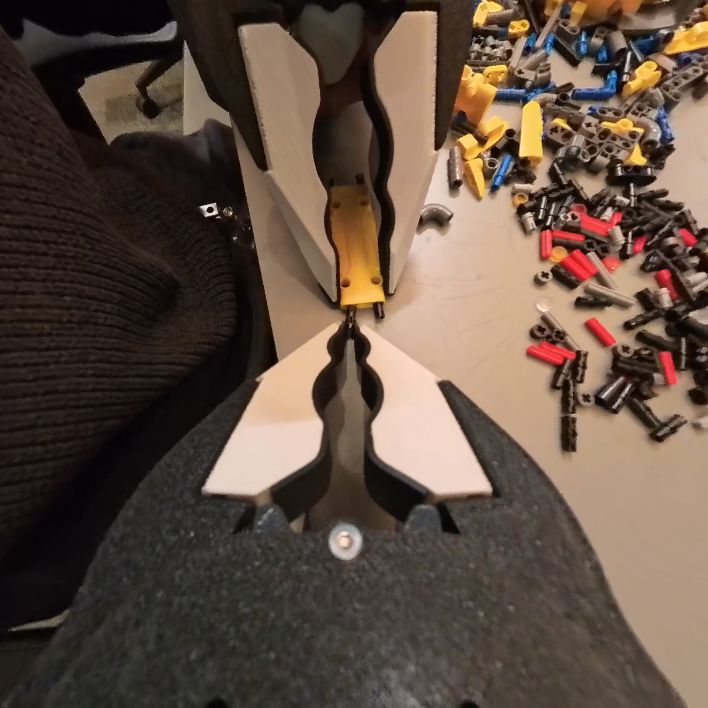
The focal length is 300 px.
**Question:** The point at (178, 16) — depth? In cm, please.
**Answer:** Its depth is about 9.9 cm.

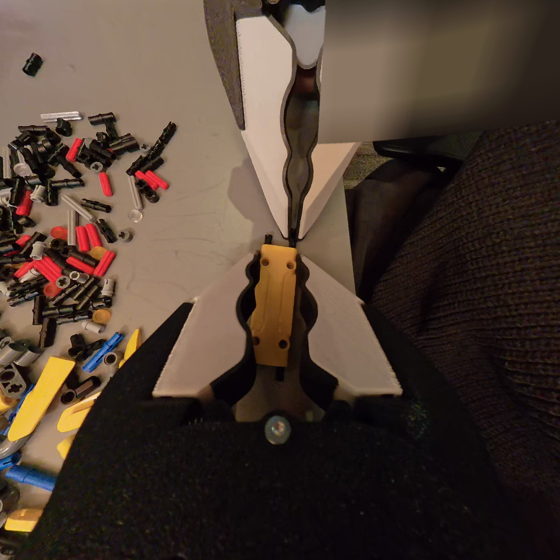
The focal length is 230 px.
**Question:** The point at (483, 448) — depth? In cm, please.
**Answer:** Its depth is about 5.3 cm.

